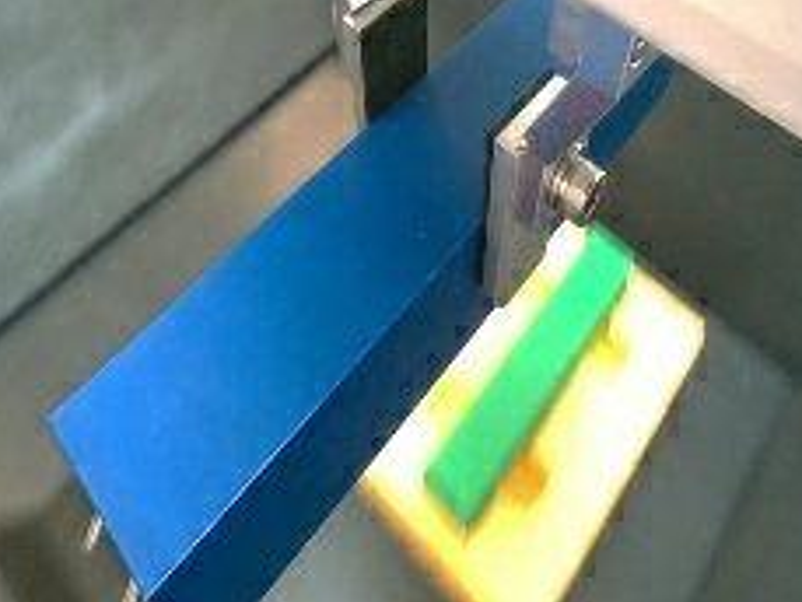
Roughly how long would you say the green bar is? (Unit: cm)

20.4

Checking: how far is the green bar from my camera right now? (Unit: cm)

34.9

